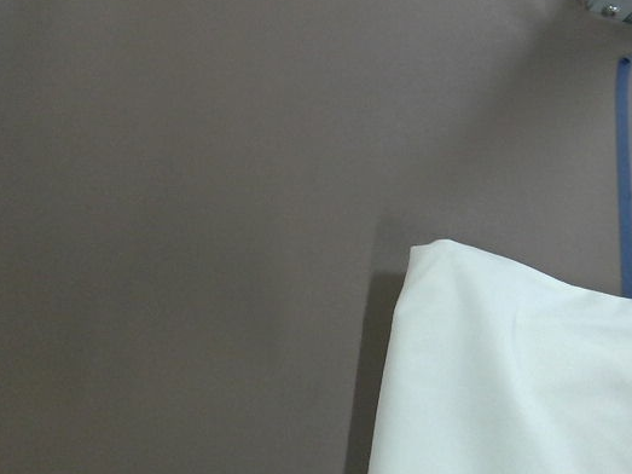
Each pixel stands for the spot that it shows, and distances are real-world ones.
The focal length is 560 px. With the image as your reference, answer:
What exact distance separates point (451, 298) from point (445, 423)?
2.23 inches

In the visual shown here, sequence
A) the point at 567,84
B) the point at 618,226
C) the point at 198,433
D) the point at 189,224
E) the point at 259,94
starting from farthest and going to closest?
the point at 567,84 → the point at 618,226 → the point at 259,94 → the point at 189,224 → the point at 198,433

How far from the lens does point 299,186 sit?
28.7 cm

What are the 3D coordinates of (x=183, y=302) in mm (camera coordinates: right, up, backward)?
(-60, -30, -254)

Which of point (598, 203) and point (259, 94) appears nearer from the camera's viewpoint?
point (259, 94)

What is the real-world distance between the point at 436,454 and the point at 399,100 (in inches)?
7.42

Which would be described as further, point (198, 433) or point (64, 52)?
point (64, 52)

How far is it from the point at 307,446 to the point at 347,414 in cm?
2.4

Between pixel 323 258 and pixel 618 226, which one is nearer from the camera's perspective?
pixel 323 258

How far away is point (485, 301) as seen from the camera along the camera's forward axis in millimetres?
269

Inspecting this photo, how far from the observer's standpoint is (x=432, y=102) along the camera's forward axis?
326 millimetres

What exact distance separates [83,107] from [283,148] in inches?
3.87

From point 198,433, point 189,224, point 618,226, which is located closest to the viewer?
point 198,433

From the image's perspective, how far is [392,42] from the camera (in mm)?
333

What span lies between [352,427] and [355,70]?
7.58 inches

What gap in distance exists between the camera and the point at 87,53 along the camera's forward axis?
0.282 meters

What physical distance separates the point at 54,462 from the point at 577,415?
23.7 centimetres

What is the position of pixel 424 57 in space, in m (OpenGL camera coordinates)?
(0.065, 0.108, -0.336)

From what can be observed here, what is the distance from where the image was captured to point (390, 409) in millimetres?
246

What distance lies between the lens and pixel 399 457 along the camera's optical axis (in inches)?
9.48

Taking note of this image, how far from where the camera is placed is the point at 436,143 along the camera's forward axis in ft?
1.044

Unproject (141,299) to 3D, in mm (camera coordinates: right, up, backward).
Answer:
(-77, -28, -250)

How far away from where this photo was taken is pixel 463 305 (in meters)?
0.265
